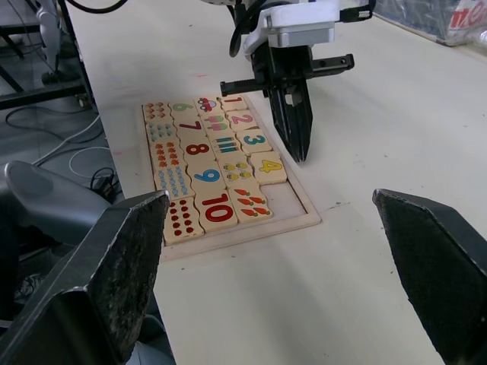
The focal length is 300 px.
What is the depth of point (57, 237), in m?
0.418
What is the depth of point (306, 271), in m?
0.203
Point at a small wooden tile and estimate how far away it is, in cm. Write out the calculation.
Pixel: (269, 171)
Edges: (254, 172), (282, 163)
Span in the image = sqrt((282 - 254)^2 + (172 - 163)^2) = 29 px
Physical span ≈ 2.8 cm
Depth = focal length * physical span / span in the image = 300 * 2.8 / 29 = 29.0 cm
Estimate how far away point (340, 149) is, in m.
0.296
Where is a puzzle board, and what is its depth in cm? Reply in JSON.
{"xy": [236, 193], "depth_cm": 24.3}
